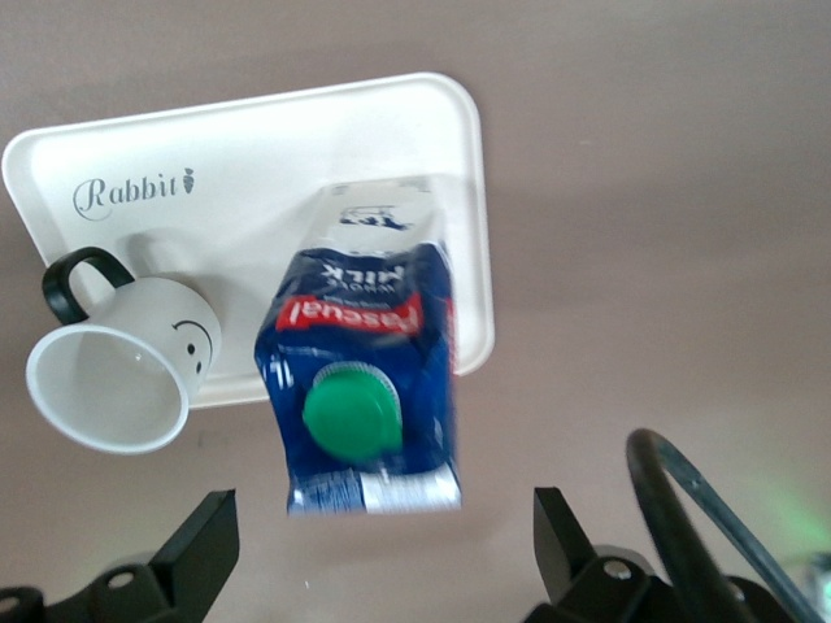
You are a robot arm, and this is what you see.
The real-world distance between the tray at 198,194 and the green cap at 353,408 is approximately 234 millimetres.
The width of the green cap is 35 millimetres.
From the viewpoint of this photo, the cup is 356 millimetres away.
